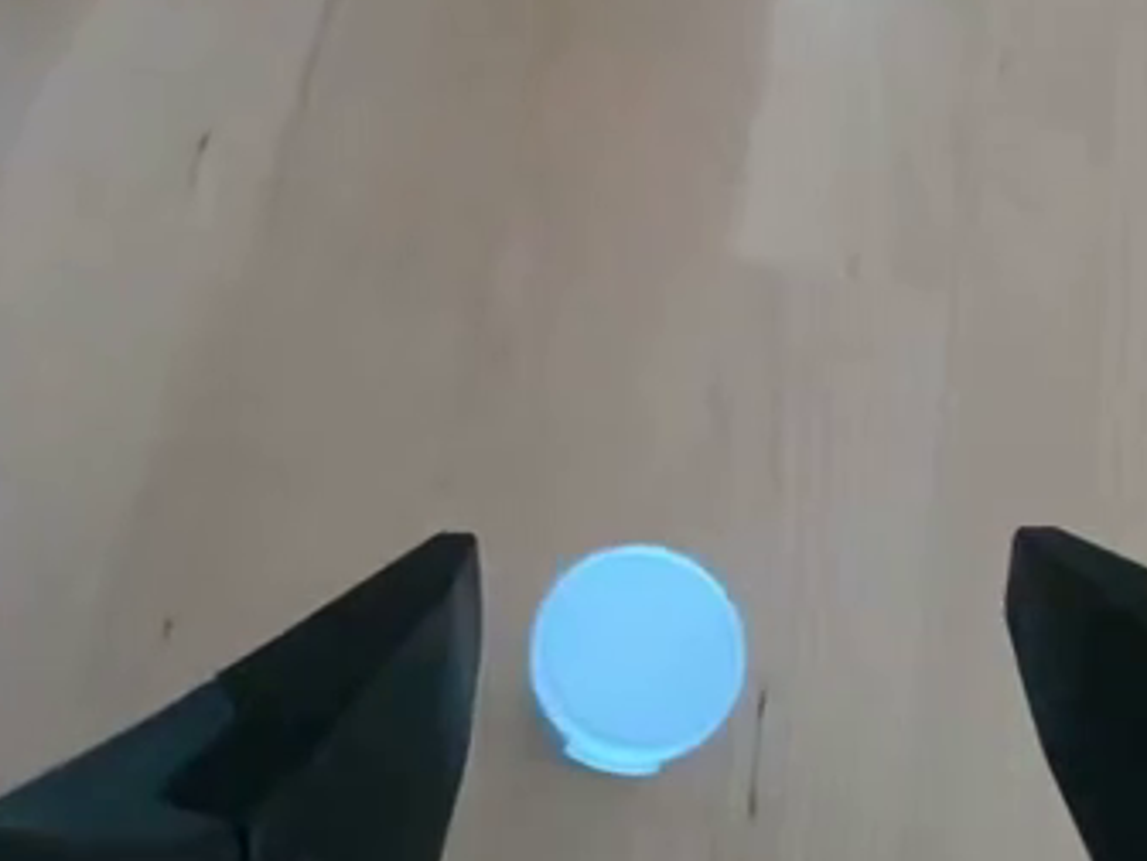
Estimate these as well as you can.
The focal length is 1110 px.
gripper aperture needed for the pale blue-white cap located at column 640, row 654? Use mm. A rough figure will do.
26 millimeters
